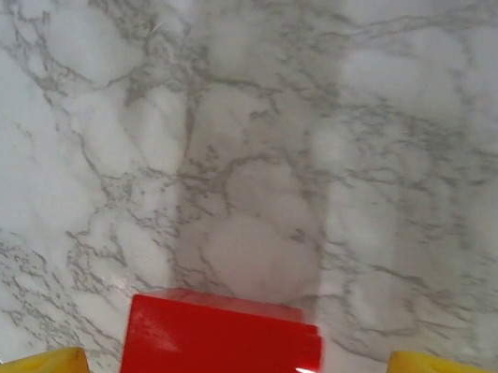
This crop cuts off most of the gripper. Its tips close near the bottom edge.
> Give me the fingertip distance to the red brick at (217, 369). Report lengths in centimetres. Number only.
1.9
